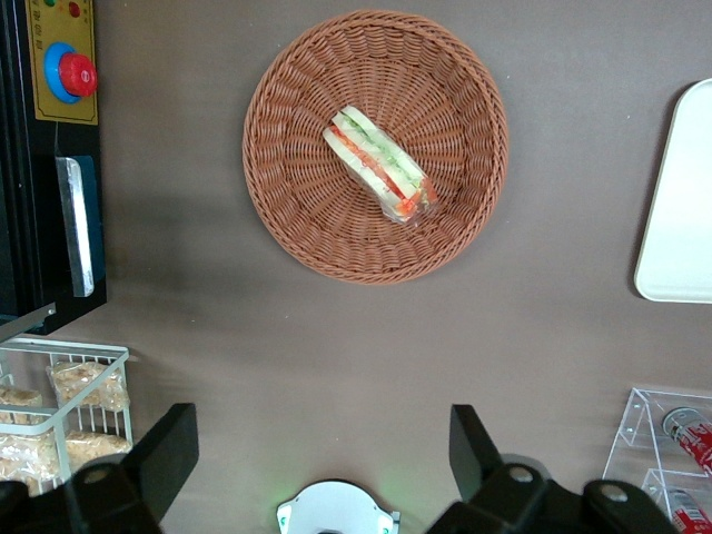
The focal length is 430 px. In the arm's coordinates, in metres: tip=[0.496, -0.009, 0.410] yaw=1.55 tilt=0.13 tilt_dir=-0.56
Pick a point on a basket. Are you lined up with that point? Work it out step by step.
Basket: pixel (389, 63)
Spot straight below the gripper: (369, 226)
Gap right in the image ~ 0.023 m
Gap up in the image ~ 0.188 m
Image right, in the arm's axes = (cos(yaw), sin(yaw)) = (cos(1.55), sin(1.55)) = (0.021, 1.000)
Image up, in the arm's axes = (-sin(yaw), cos(yaw)) = (-1.000, 0.021)
Move = gap right * image right + gap up * image up = 0.023 * (0.021, 1.000) + 0.188 * (-1.000, 0.021) = (-0.188, 0.027) m
Goal = tip + move = (0.496, -0.009) + (-0.188, 0.027) = (0.308, 0.018) m
Distance to move = sqrt((-0.188)**2 + 0.027**2) = 0.190 m
Lined up (within 0.02 m)? 0.190 >= 0.02, so no
